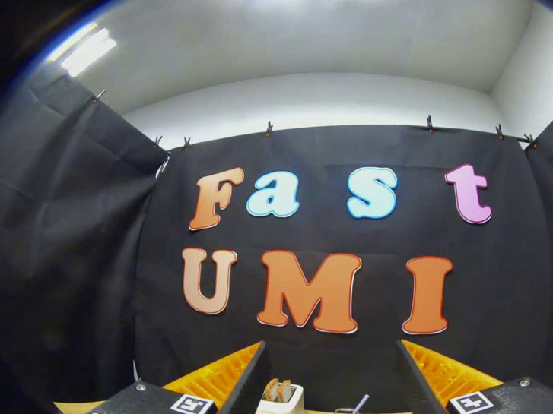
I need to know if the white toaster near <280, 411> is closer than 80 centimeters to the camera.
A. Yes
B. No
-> A
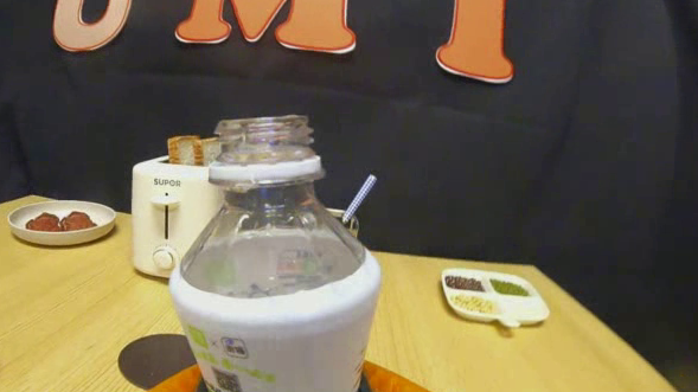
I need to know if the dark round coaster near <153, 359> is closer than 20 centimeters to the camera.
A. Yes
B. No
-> B
